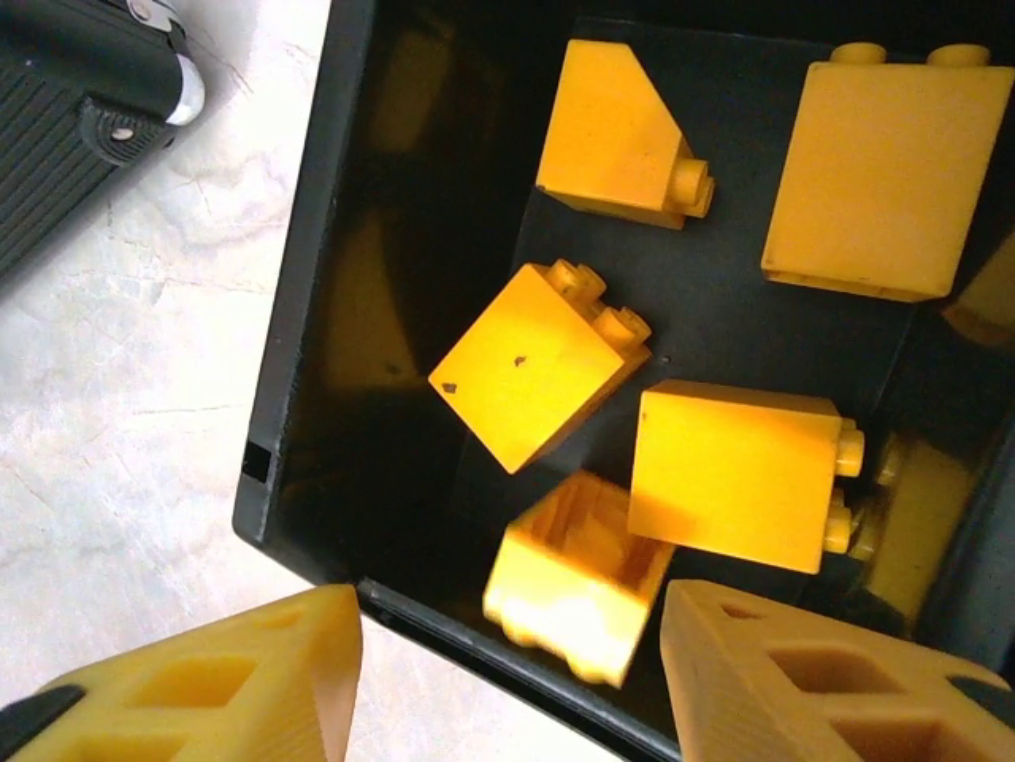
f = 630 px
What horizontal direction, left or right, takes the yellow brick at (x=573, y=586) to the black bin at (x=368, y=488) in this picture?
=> Left
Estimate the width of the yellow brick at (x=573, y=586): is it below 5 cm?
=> Yes
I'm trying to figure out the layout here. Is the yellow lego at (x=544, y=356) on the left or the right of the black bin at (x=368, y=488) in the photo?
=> Right
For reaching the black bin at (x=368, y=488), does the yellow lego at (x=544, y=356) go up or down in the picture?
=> Down
